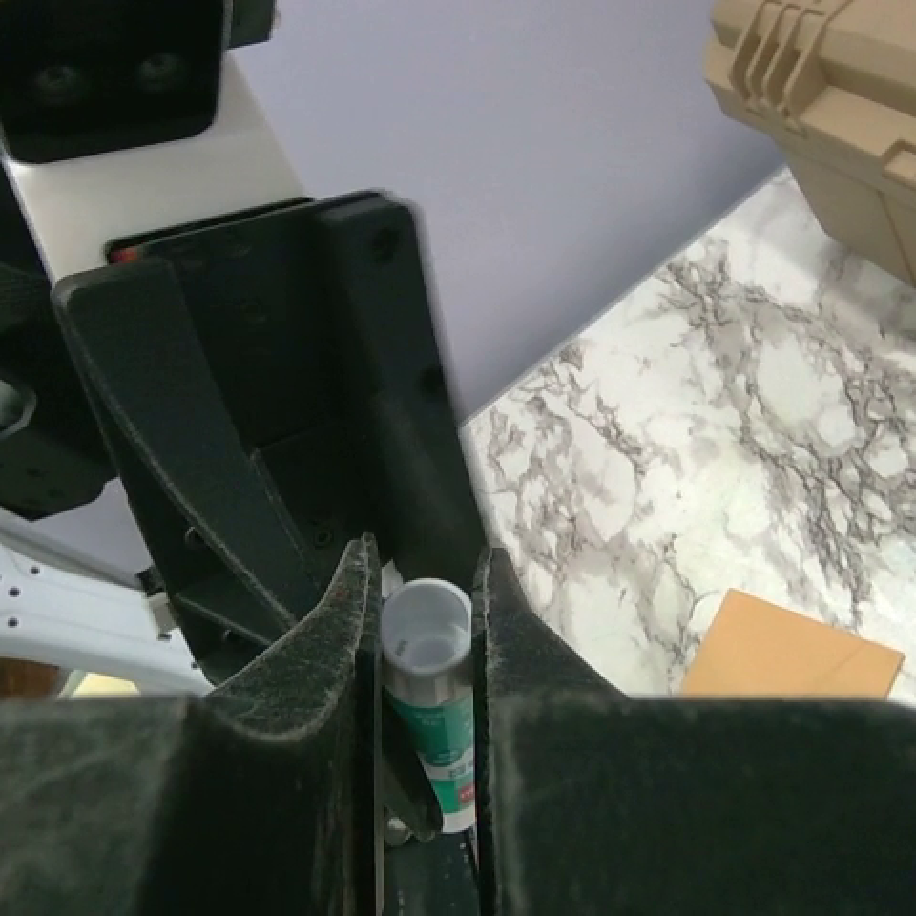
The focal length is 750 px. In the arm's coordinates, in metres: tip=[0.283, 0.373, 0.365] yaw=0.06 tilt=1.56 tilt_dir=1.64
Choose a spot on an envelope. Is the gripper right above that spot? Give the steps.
Envelope: pixel (764, 649)
Going straight down, the gripper lands at: (885, 861)
Offset right in the image ≈ -0.030 m
Offset up in the image ≈ 0.120 m
Image right, in the arm's axes = (cos(yaw), sin(yaw)) = (cos(0.06), sin(0.06)) = (0.998, 0.060)
Image up, in the arm's axes = (-sin(yaw), cos(yaw)) = (-0.060, 0.998)
Move = offset right × image right + offset up × image up = -0.030 × (0.998, 0.060) + 0.120 × (-0.060, 0.998) = (-0.037, 0.118) m
New position = tip + move = (0.283, 0.373) + (-0.037, 0.118) = (0.246, 0.491) m
Distance to move = √((-0.037)² + 0.118²) = 0.124 m
Lined up (within 0.02 m)? 0.124 ≥ 0.02, so no
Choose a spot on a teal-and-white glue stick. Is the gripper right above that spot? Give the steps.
Teal-and-white glue stick: pixel (424, 621)
Going straight down, the gripper lands at: (885, 861)
Offset right in the image ≈ 0.004 m
Offset up in the image ≈ -0.019 m (measured parallel to the ground, though from here the point appears above the landing spot)
Image right, in the arm's axes = (cos(yaw), sin(yaw)) = (cos(0.06), sin(0.06)) = (0.998, 0.060)
Image up, in the arm's axes = (-sin(yaw), cos(yaw)) = (-0.060, 0.998)
Move = offset right × image right + offset up × image up = 0.004 × (0.998, 0.060) + (-0.019) × (-0.060, 0.998) = (0.005, -0.019) m
New position = tip + move = (0.283, 0.373) + (0.005, -0.019) = (0.288, 0.354) m
Distance to move = √(0.005² + (-0.019)²) = 0.01965 m
Lined up (within 0.02 m)? 0.01965 < 0.02, so yes
